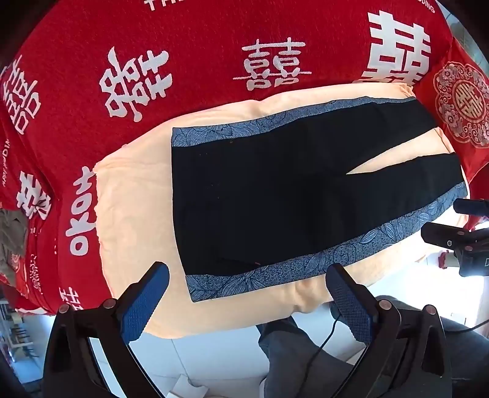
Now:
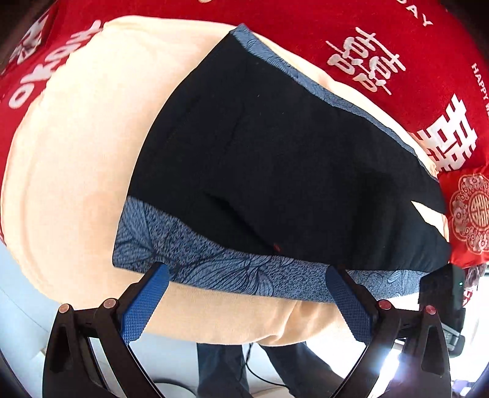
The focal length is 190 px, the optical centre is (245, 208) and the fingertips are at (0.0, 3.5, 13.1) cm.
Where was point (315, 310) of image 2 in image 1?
[311, 282]
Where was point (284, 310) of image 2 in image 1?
[289, 289]
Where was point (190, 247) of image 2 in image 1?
[217, 282]
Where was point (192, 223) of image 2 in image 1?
[213, 273]
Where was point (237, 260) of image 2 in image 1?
[238, 278]
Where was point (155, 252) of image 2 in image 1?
[205, 290]
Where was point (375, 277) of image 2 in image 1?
[343, 247]
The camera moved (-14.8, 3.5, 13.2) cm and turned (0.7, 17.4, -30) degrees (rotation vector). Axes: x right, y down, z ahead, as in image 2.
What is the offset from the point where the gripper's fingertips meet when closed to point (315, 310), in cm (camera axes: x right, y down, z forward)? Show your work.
In image 1: (311, 282)
Lens distortion: too large to triangulate
Depth by eye ≈ 18.3 cm
Right of the camera ≈ 7.9 cm
Down from the camera ≈ 11.6 cm
From the fingertips = (right, down, depth) - fingertips = (7.9, 11.6, 18.3) - (0.0, 3.5, 13.1) = (7.9, 8.1, 5.2) cm
Between the fingers? no
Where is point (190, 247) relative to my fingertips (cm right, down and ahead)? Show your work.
In image 1: (217, 282)
Lens distortion: too large to triangulate
Depth by eye ≈ 13.0 cm
Right of the camera ≈ -3.9 cm
Down from the camera ≈ 2.8 cm
From the fingertips = (right, down, depth) - fingertips = (-3.9, 2.8, 13.0) - (0.0, 3.5, 13.1) = (-3.9, -0.7, -0.1) cm
Between the fingers? maybe
